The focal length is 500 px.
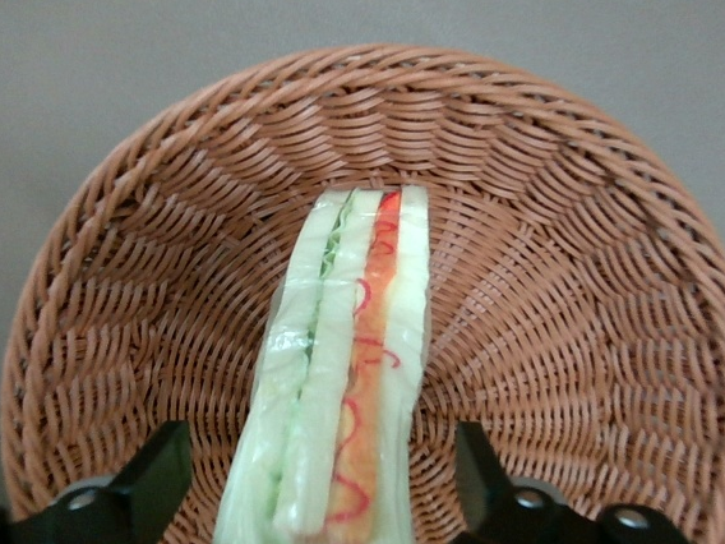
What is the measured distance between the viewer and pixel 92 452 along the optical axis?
213 mm

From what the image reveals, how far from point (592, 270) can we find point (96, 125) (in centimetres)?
23.4

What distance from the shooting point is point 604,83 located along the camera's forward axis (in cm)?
22.6

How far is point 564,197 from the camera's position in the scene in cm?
20.1

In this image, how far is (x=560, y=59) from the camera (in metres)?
0.23

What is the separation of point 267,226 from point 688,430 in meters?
0.20

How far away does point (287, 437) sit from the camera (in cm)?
13.1

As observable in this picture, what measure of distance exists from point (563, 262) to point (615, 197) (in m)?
0.04

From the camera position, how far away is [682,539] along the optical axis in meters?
0.09

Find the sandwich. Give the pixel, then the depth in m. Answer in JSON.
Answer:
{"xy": [341, 385], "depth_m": 0.142}

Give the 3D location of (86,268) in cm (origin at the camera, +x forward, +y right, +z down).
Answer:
(18.9, -10.6, -0.1)

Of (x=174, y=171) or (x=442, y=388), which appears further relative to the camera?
(x=442, y=388)

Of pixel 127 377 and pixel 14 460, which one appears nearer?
pixel 14 460

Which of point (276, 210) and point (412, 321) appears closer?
point (412, 321)

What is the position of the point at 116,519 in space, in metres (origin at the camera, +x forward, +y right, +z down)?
(0.102, -0.051, 0.051)

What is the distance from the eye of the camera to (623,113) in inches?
8.96

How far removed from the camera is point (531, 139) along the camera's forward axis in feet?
0.60

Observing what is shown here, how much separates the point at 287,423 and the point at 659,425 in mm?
169
